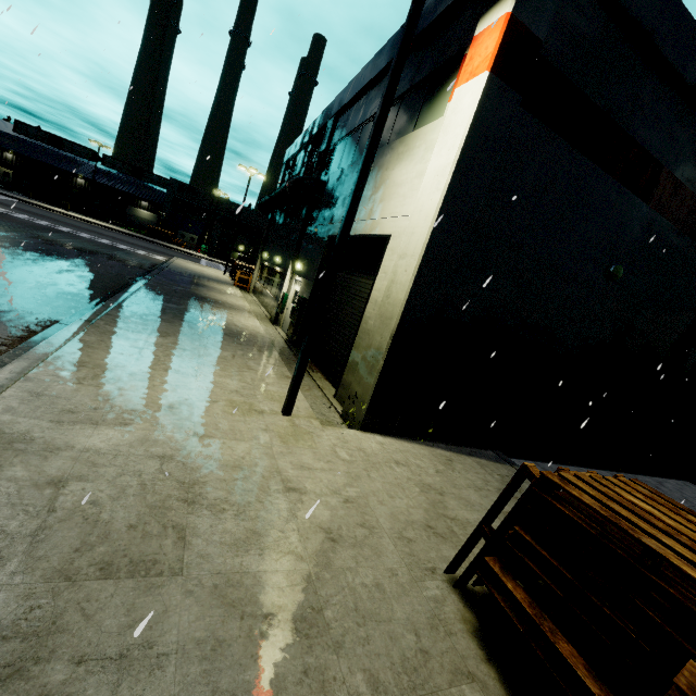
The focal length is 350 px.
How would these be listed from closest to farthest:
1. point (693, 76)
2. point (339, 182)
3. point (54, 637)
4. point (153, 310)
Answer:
point (54, 637) < point (693, 76) < point (153, 310) < point (339, 182)

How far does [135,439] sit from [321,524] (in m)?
2.81

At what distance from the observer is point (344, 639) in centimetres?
308

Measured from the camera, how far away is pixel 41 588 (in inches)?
106

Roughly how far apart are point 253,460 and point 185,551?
1904mm

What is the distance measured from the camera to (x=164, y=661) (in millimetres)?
2498

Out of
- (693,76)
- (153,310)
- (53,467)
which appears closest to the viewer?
(53,467)

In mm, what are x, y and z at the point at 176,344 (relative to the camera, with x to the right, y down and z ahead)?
(-4572, -102, 9289)

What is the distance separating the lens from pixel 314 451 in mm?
6152

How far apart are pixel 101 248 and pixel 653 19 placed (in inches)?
1167

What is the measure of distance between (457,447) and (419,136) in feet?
25.7

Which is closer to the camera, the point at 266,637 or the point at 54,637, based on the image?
the point at 54,637

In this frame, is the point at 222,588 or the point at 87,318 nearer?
the point at 222,588

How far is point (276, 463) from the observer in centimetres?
539

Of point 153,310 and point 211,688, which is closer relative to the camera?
point 211,688

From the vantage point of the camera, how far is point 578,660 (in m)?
2.77

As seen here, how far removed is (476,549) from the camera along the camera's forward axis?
497 centimetres

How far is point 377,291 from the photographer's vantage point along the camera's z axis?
8.74 meters

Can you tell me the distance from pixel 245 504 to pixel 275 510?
387 mm

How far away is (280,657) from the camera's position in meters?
2.77

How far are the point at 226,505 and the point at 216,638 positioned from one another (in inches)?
61.2

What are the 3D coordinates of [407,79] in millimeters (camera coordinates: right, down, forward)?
(1716, -7763, 10078)

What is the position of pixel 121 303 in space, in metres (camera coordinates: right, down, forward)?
(-7.38, -1.43, 11.32)
